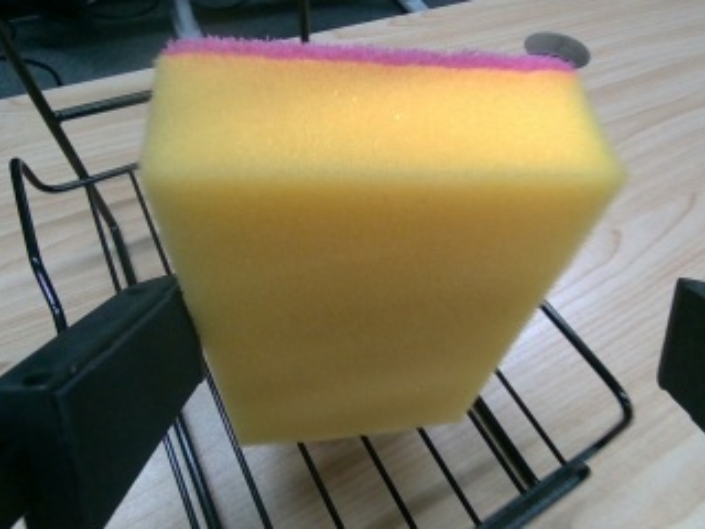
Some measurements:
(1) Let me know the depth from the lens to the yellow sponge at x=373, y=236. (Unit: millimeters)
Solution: 77
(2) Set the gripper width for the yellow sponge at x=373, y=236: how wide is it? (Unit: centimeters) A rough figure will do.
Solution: 7
